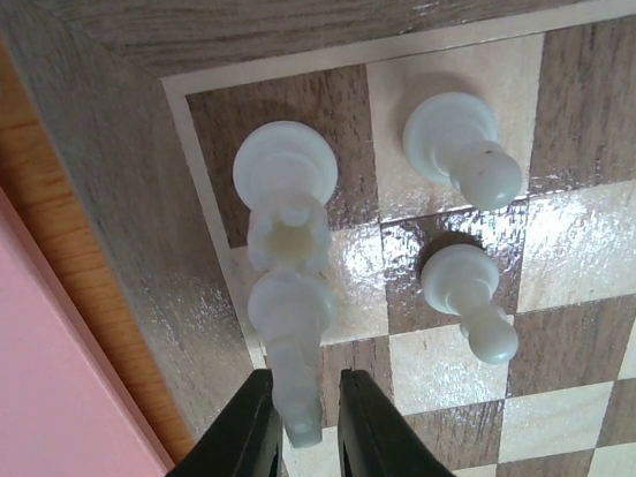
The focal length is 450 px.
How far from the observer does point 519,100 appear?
0.079 m

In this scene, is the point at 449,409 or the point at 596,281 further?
the point at 449,409

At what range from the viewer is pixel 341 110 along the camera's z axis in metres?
0.077

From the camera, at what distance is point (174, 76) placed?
7.1cm

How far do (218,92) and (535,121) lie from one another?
5.6 cm

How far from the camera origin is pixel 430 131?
0.074 m

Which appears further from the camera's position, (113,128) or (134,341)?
(134,341)

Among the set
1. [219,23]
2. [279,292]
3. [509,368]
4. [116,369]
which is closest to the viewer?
[219,23]

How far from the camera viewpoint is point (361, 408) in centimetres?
7.3

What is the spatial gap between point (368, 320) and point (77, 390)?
0.095 meters

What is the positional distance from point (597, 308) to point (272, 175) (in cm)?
8.5

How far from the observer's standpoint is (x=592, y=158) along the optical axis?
0.281 feet

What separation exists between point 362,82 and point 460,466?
0.118 m

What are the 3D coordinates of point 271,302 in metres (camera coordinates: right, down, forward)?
(-0.009, 0.013, 0.090)

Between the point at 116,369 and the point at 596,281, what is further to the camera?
the point at 116,369

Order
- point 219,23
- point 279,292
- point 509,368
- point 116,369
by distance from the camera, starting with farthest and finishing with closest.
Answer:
1. point 116,369
2. point 509,368
3. point 279,292
4. point 219,23

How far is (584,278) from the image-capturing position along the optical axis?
0.332 feet

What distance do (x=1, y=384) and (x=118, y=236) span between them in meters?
0.085

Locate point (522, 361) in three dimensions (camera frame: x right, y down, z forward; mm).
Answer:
(51, 31, 114)

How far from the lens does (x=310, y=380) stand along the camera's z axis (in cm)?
7.5

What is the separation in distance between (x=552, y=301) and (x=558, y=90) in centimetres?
4.9

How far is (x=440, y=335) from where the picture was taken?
0.107 m

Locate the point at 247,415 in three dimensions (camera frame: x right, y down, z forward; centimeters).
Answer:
(-1.1, 2.7, 7.0)
